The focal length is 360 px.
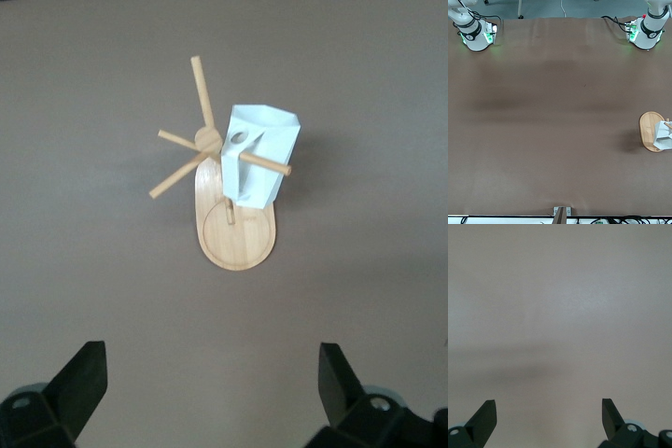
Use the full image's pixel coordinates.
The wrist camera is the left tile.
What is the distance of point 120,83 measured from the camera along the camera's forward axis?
644mm

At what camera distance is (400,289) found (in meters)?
0.624

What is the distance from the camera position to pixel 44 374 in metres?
0.704

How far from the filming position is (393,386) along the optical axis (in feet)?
2.097

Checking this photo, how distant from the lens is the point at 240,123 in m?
0.380

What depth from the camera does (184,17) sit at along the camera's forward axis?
2.049 feet

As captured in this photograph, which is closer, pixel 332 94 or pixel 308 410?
pixel 332 94

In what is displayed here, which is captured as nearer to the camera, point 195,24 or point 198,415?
point 195,24

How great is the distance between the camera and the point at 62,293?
686 millimetres

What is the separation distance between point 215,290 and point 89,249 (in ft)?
0.798

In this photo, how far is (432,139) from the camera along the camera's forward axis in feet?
1.966

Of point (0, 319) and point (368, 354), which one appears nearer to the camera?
point (368, 354)

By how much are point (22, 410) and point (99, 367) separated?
43 mm

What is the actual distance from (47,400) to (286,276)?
55.6cm

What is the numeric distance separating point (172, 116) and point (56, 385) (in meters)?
0.577

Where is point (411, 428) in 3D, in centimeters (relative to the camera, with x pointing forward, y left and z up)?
(9.9, -5.3, -5.8)

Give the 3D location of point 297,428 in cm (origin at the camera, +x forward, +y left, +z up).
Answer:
(66.4, -13.7, -38.2)
